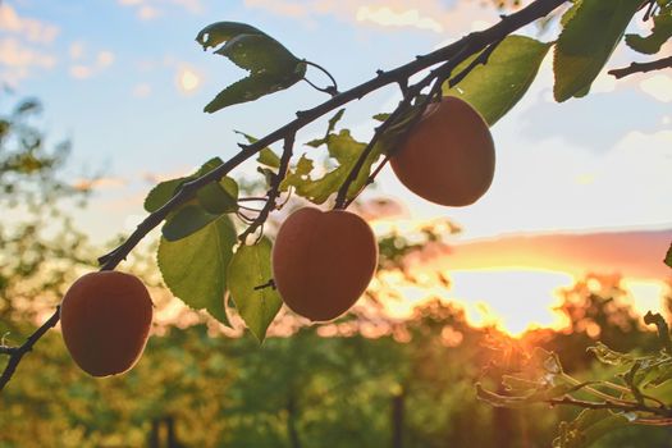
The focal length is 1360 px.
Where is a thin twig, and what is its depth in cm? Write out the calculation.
Location: (273, 188)
Opposite edges: (243, 243), (295, 135)
Apparent span = √((295 − 243)² + (243 − 135)²) = 120 px
True span ≈ 4.9 cm
Distance = focal length × true span / apparent span = 1360 × 4.9 / 120 = 55.5 cm
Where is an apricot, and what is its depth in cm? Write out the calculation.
Location: (323, 261)
Opposite edges: (305, 316), (341, 210)
Apparent span = √((341 − 305)² + (316 − 210)²) = 112 px
True span ≈ 4.6 cm
Distance = focal length × true span / apparent span = 1360 × 4.6 / 112 = 55.9 cm
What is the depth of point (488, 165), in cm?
57.1
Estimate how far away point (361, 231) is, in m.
0.572
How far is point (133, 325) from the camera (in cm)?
58.9
